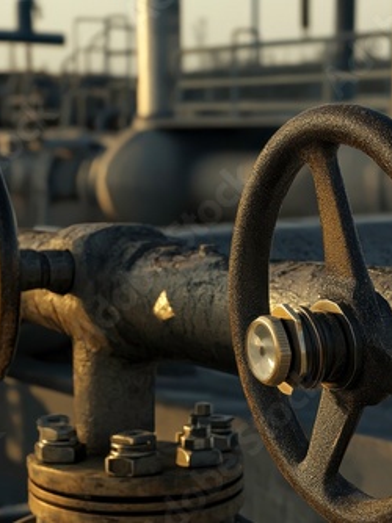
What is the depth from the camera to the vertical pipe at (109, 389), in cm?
151.6
